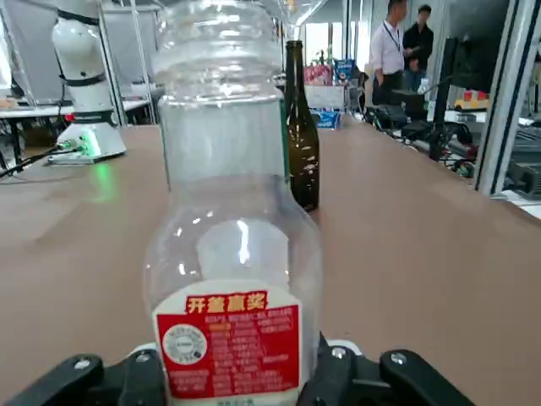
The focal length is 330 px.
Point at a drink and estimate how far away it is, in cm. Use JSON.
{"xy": [233, 275], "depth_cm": 9.1}
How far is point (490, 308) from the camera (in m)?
0.362
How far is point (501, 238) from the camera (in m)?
0.495
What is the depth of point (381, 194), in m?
0.675
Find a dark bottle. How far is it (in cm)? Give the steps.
Location: (303, 139)
Opposite edges: (297, 41), (307, 211)
Apparent span = sqrt((307 - 297)^2 + (211 - 41)^2) = 170 px
True span ≈ 29.0 cm
Distance from the camera = focal length * true span / apparent span = 330 * 29.0 / 170 = 56.3 cm
